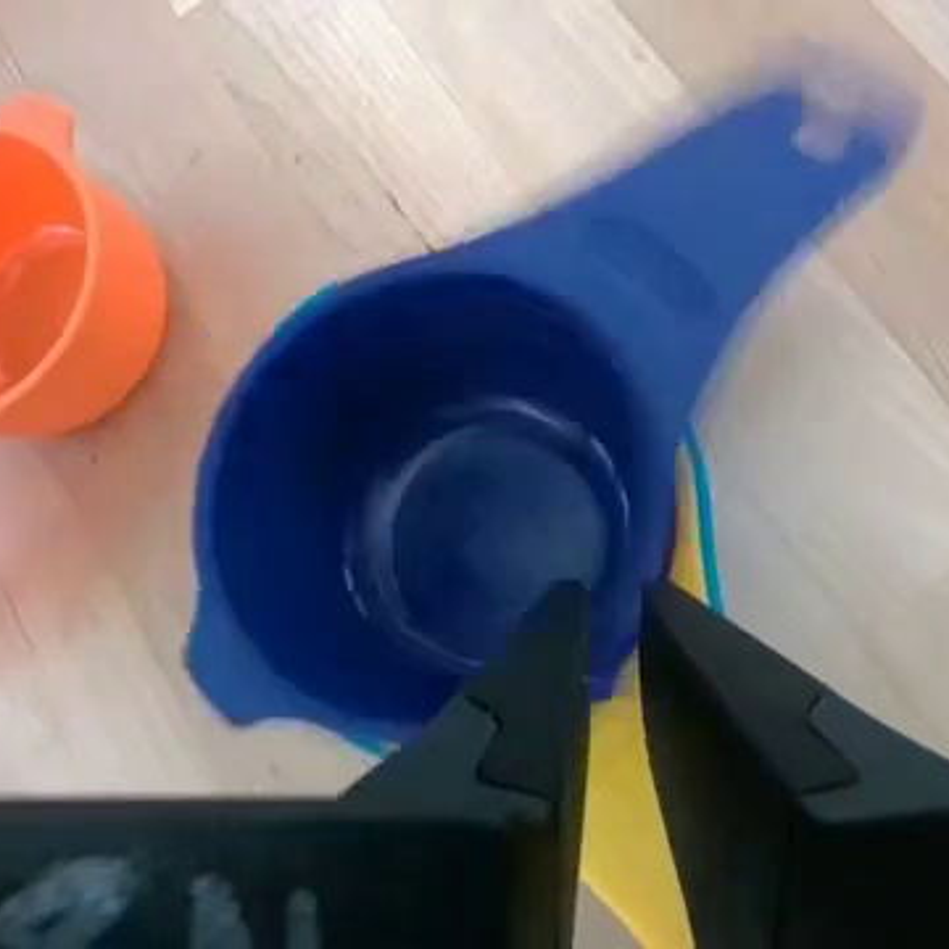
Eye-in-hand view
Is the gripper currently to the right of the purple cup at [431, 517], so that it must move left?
yep
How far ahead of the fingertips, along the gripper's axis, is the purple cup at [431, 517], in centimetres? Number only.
5.8
